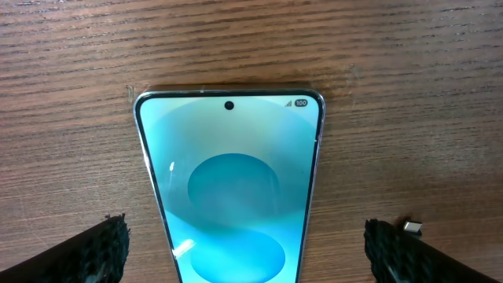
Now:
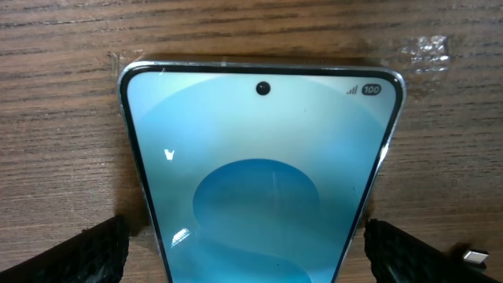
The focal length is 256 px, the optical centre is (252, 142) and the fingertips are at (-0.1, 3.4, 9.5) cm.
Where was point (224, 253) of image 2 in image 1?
[213, 228]
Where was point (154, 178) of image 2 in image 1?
[160, 172]
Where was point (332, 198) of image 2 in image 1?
[288, 180]
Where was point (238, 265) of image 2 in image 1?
[224, 238]
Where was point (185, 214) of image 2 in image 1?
[182, 197]
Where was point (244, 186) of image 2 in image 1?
[223, 174]
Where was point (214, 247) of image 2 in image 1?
[205, 223]
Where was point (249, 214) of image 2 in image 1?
[229, 195]
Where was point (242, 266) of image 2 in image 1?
[228, 238]
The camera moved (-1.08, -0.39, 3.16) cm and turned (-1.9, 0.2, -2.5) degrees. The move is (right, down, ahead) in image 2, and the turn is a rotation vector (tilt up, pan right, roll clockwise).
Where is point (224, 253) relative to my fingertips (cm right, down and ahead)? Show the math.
Same point in image 1: (213, 228)
Lens distortion: small
With the camera's turn undone = (213, 228) rotated by (1.9, -0.2, 2.5) degrees = (209, 217)
Shift in y = 217 - 253 = -36 px
Pixels from centre = 217 - 142 = 75 px
Depth = (focal length · move down - pixels from centre · move ahead) / shift = (256 · (-0.39) - 75 · 3.16) / (-36) = (-99.84 - 237) / (-36) = -336.84 / (-36) = 9.4 cm
Right of the camera = (x - centre x) · depth / focal length = (224 - 252) · 9.4 / 256 = -1.0 cm
Down from the camera = (y - centre y) · depth / focal length = (253 - 142) · 9.4 / 256 = 4.1 cm
From the fingertips = (right, down, depth) - fingertips = (-1.0, 4.1, 9.4) - (-0.1, 3.4, 9.5) = (-0.9, 0.7, -0.1) cm
Would the fingertips close on that exact spot? yes
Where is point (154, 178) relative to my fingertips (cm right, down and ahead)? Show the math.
Same point in image 1: (160, 172)
Lens distortion: small
With the camera's turn undone = (160, 172) rotated by (1.9, -0.2, 2.5) degrees = (158, 159)
Shift in y = 159 - 178 = -19 px
Pixels from centre = 159 - 142 = 17 px
Depth = (focal length · move down - pixels from centre · move ahead) / shift = (256 · (-0.39) - 17 · 3.16) / (-19) = (-99.84 - 53.72) / (-19) = -153.56 / (-19) = 8.1 cm
Right of the camera = (x - centre x) · depth / focal length = (154 - 252) · 8.1 / 256 = -3.1 cm
Down from the camera = (y - centre y) · depth / focal length = (178 - 142) · 8.1 / 256 = 1.1 cm
From the fingertips = (right, down, depth) - fingertips = (-3.1, 1.1, 8.1) - (-0.1, 3.4, 9.5) = (-3.0, -2.3, -1.4) cm
Would the fingertips close on that exact spot? no
